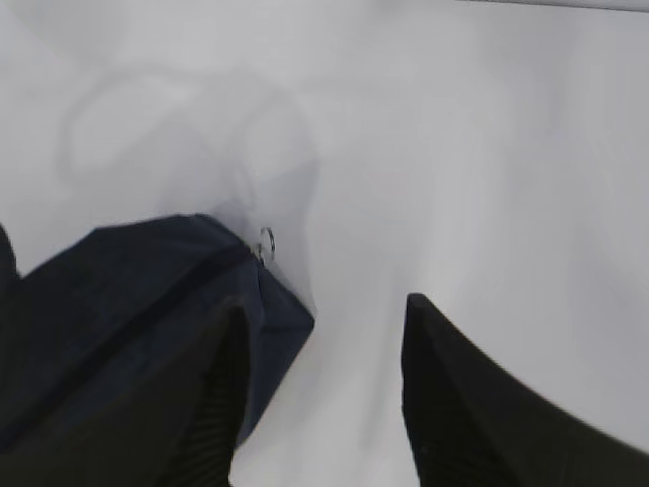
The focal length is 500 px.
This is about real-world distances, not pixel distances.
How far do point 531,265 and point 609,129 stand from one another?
0.115m

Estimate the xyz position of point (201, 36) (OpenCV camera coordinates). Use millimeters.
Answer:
(-112, -169, 446)

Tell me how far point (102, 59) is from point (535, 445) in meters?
0.493

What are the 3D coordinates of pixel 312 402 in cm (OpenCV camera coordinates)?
(-1.0, 13.1, 37.1)

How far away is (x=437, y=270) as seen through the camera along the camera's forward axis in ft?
1.218

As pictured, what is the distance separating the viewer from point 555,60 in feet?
1.258

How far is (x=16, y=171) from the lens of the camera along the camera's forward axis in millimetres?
454

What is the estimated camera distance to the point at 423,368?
0.098m

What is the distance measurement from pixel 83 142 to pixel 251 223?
0.583 feet

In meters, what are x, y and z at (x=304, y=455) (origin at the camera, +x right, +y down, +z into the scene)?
(-0.016, 0.168, 0.366)

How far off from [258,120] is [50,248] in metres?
0.211

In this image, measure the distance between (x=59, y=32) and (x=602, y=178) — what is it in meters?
0.488

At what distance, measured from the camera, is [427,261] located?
0.373 metres

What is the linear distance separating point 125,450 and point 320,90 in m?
0.380

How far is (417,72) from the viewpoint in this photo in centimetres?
40.2

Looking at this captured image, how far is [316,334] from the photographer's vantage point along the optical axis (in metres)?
0.378

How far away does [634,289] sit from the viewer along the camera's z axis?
1.135ft

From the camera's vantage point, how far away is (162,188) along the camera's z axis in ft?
1.396
